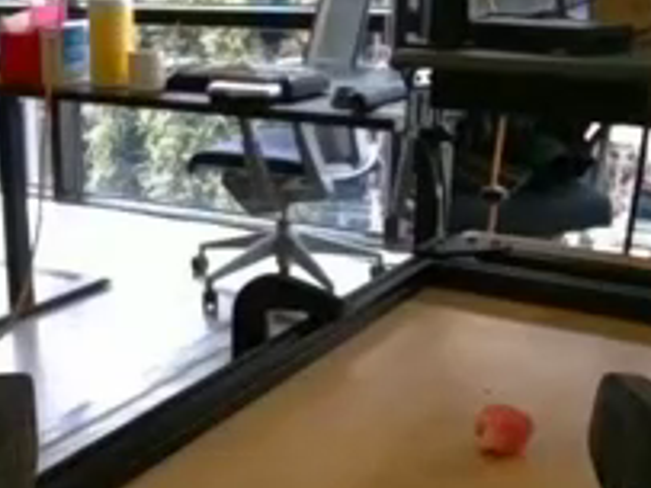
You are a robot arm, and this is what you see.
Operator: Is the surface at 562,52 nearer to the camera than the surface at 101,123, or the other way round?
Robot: The surface at 562,52.
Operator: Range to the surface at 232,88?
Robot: 7.0 ft.
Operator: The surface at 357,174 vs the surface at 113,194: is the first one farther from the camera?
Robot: No.
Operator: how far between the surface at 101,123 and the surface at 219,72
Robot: 5.2 ft.
